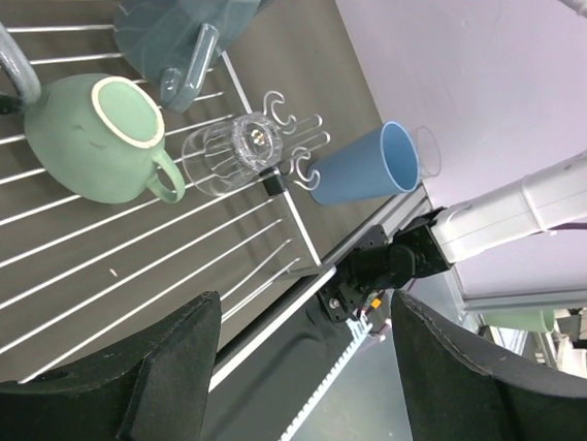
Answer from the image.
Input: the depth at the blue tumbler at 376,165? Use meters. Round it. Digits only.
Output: 0.46
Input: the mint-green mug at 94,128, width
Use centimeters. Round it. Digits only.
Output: 9
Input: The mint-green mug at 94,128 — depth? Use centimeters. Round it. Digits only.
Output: 25
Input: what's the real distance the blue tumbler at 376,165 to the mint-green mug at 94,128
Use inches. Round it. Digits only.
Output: 12
